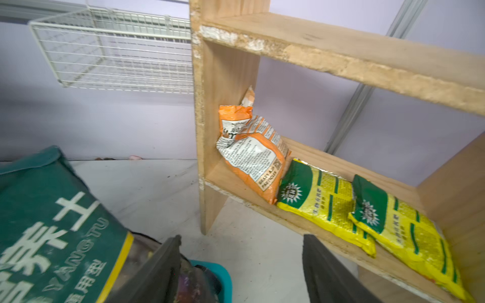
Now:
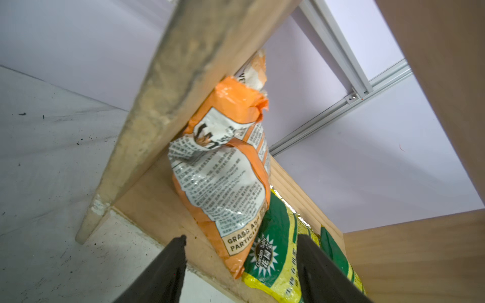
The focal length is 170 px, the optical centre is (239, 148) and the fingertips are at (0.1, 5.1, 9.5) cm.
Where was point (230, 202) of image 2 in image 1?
[251, 161]
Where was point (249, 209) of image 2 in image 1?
[264, 162]
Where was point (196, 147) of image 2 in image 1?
[226, 139]
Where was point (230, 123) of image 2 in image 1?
[231, 122]
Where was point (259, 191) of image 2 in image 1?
[269, 153]
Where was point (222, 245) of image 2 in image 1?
[257, 186]
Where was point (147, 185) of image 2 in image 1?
[217, 170]
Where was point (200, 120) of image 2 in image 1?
[222, 127]
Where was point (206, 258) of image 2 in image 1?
[253, 197]
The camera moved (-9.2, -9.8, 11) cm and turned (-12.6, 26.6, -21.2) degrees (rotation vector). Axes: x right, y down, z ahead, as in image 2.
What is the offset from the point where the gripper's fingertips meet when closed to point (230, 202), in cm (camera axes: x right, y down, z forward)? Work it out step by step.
In image 1: (251, 161)
Lens distortion: small
With the camera's turn undone = (251, 161) rotated by (12.6, -26.6, 21.2) degrees = (171, 111)
Disparity in y = 111 - 202 = -91 px
Pixels from centre = 111 - 148 = -37 px
Depth = (focal length * move down - pixels from centre * move ahead) / disparity = (170 * (-9.8) - (-37) * 11) / (-91) = (-1666 - (-407)) / (-91) = -1259 / (-91) = 13.8 cm
Right of the camera: about -0.7 cm
Down from the camera: about 4.1 cm
From the fingertips = (right, down, depth) - fingertips = (-0.7, 4.1, 13.8) - (0.1, 5.1, 9.5) = (-0.8, -1.0, 4.3) cm
Would the fingertips close on that exact spot? no
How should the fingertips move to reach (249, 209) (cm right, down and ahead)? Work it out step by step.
In image 1: (264, 162)
Lens distortion: small
With the camera's turn undone = (264, 162) rotated by (12.6, -26.6, 21.2) degrees = (185, 118)
Disparity in y = 118 - 209 = -91 px
Pixels from centre = 118 - 148 = -30 px
Depth = (focal length * move down - pixels from centre * move ahead) / disparity = (170 * (-9.8) - (-30) * 11) / (-91) = (-1666 - (-330)) / (-91) = -1336 / (-91) = 14.7 cm
Right of the camera: about 0.9 cm
Down from the camera: about 4.9 cm
From the fingertips = (right, down, depth) - fingertips = (0.9, 4.9, 14.7) - (0.1, 5.1, 9.5) = (0.8, -0.2, 5.2) cm
Would the fingertips close on that exact spot? no
